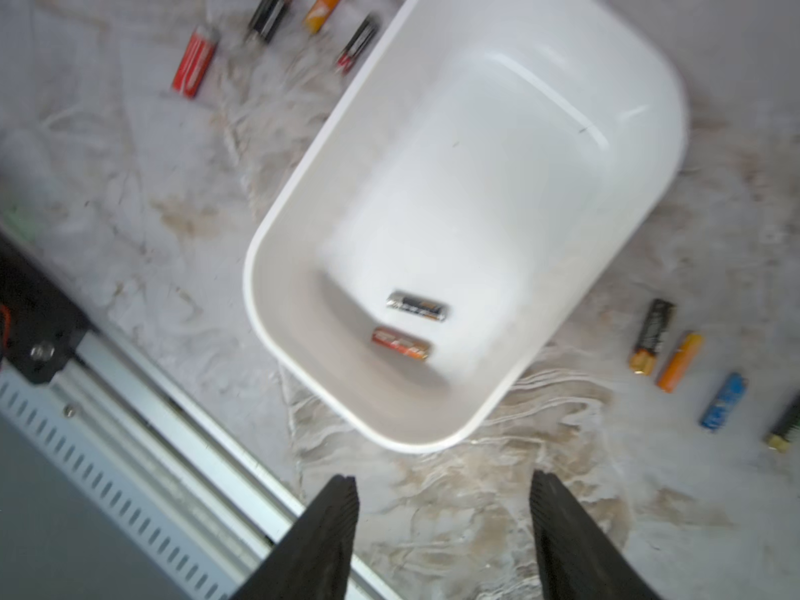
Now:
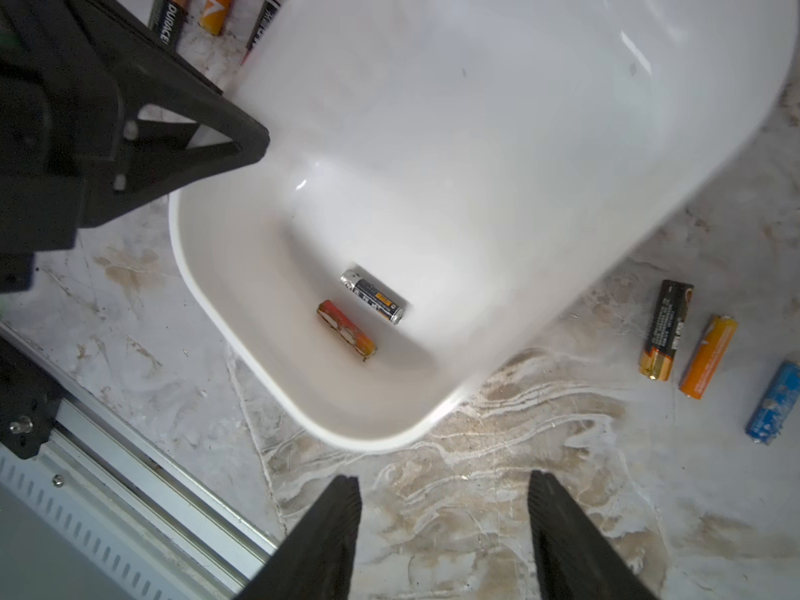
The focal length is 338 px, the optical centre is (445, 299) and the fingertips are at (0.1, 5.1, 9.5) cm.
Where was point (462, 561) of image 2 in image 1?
[461, 516]
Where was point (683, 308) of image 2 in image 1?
[668, 321]
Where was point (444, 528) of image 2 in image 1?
[450, 485]
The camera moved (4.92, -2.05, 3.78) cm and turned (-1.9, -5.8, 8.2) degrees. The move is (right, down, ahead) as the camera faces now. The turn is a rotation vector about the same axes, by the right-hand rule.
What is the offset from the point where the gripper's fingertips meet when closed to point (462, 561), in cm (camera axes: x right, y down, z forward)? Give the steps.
Match in image 1: (461, 516)
Lens distortion: small
With the camera's turn undone = (461, 516) rotated by (1.9, 5.8, -8.2) degrees = (525, 497)
Parallax in y = 497 − 561 = -64 px
Pixels from centre = 497 − 299 = 198 px
Depth = (focal length × move down − pixels from centre × move ahead) ÷ parallax = (338 × (-2.05) − 198 × 3.78) ÷ (-64) = (-692.9 − 748.44) ÷ (-64) = -1441.34 ÷ (-64) = 22.5 cm
Right of the camera ≈ 1.2 cm
Down from the camera ≈ 16.3 cm
Offset = (right, down, depth) − fingertips = (1.2, 16.3, 22.5) − (0.1, 5.1, 9.5) = (1.1, 11.2, 13.0) cm
Between the fingers? no
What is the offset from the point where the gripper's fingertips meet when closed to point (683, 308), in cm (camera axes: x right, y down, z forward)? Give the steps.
Match in image 1: (668, 321)
Lens distortion: small
With the camera's turn undone = (668, 321) rotated by (1.9, 5.8, -8.2) degrees = (721, 274)
Parallax in x = 721 − 683 = 38 px
Pixels from centre = 721 − 445 = 276 px
Depth = (focal length × move right − pixels from centre × move ahead) ÷ parallax = (338 × 4.92 − 276 × 3.78) ÷ 38 = (1662.96 − 1043.28) ÷ 38 = 619.68 ÷ 38 = 16.3 cm
Right of the camera = (x − centre x) × depth ÷ focal length = (683 − 445) × 16.3 ÷ 338 = 11.5 cm
Down from the camera = (y − centre y) × depth ÷ focal length = (308 − 299) × 16.3 ÷ 338 = 0.4 cm
Offset = (right, down, depth) − fingertips = (11.5, 0.4, 16.3) − (0.1, 5.1, 9.5) = (11.4, -4.7, 6.8) cm
Between the fingers? no
